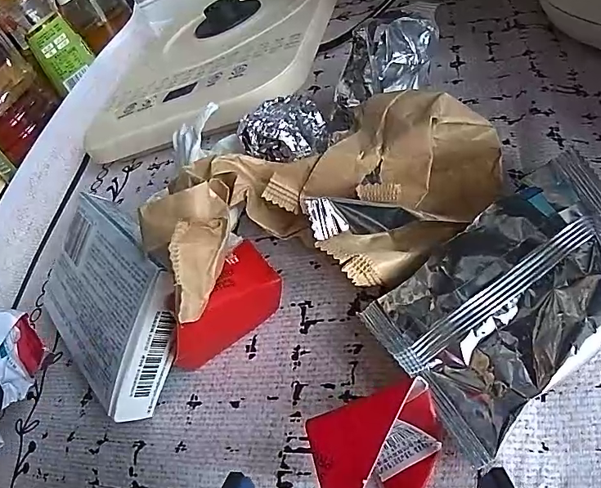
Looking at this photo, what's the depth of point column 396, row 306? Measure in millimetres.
160 mm
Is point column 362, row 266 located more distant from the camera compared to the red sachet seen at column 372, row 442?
Yes
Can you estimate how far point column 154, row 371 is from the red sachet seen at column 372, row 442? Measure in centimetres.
10.1 cm
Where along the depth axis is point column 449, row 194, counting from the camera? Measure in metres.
0.175 m
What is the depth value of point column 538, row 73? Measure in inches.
9.6 in
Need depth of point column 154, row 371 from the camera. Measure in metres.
0.185 m
